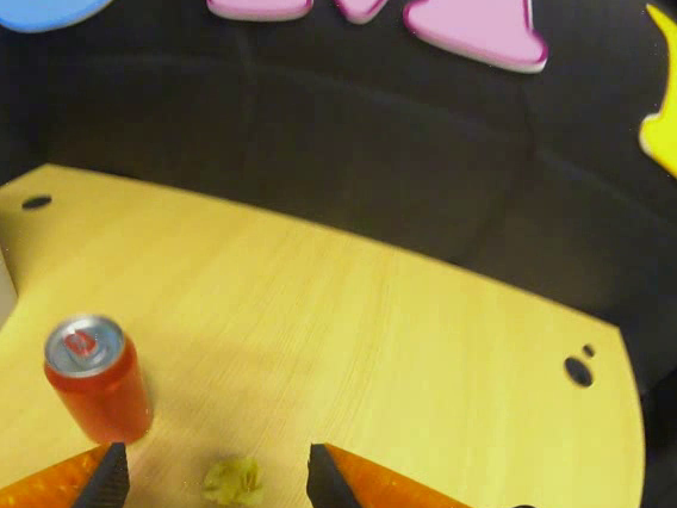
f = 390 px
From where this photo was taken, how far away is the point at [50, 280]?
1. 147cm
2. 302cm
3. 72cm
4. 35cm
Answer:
4.
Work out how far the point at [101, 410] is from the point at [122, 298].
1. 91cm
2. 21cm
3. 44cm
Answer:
2.
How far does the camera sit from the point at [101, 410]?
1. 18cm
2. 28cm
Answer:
1.
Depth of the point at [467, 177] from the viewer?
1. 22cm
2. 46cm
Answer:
2.
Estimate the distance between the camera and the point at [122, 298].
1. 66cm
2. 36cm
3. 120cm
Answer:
2.
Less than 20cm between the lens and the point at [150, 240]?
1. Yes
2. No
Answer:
2.
